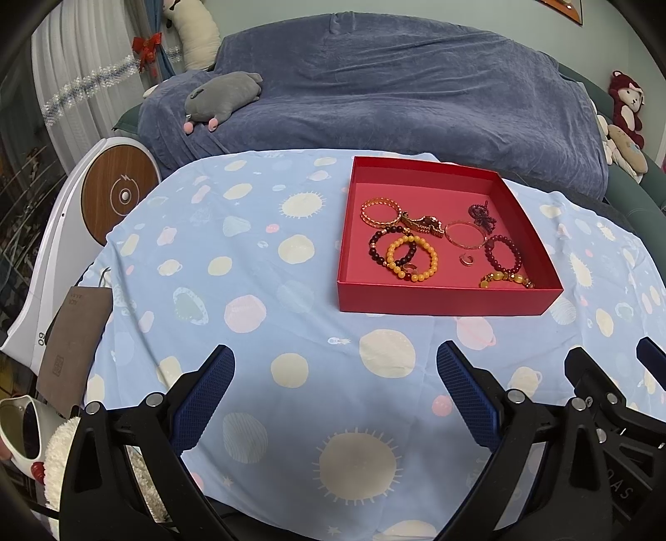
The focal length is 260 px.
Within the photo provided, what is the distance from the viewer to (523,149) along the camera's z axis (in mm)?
712

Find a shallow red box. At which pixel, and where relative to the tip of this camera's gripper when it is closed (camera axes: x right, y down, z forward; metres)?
[441,299], offset (0.098, -0.009, 0.086)

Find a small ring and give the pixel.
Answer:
(465, 259)

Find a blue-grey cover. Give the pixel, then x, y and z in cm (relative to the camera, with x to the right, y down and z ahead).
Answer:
[396, 96], at (28.1, -78.3, 93.5)

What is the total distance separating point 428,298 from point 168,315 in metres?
0.29

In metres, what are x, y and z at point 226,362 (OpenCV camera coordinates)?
(-0.044, 0.038, 0.093)

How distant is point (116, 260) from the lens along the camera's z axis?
1.025ft

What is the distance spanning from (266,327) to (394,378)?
0.13m

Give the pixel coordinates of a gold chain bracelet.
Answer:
(381, 211)

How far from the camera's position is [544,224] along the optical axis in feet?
1.07

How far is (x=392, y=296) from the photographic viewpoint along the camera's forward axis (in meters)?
0.22

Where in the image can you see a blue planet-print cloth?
(258, 291)

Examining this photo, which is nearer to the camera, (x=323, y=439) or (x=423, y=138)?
(x=323, y=439)

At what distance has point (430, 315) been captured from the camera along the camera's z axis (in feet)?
0.79

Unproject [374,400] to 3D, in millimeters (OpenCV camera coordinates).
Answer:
(34, 109, 193)

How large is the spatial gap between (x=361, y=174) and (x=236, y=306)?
0.27m

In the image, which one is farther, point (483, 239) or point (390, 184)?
point (390, 184)

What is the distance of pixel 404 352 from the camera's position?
0.22 metres

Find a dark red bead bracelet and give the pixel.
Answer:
[503,254]

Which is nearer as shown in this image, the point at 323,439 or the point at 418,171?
the point at 323,439

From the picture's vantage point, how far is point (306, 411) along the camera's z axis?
0.19 metres

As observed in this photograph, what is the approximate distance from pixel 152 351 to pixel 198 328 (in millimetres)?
67

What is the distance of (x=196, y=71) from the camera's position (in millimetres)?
1002
